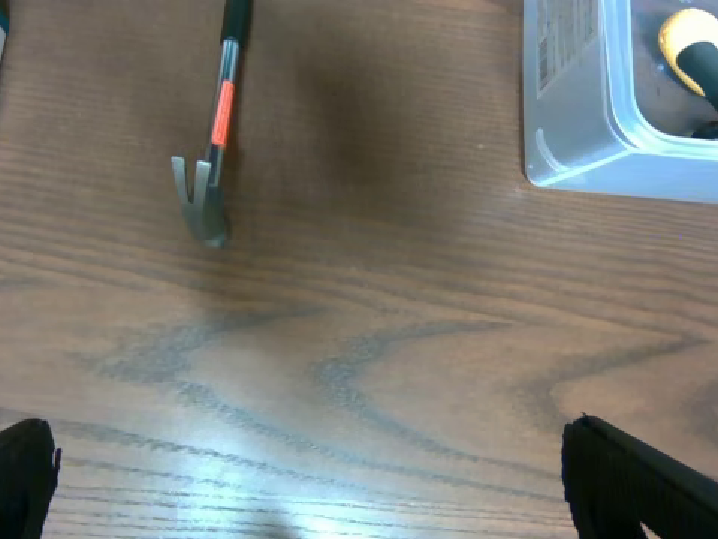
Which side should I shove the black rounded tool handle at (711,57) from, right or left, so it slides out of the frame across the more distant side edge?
right
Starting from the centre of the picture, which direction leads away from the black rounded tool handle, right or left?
left
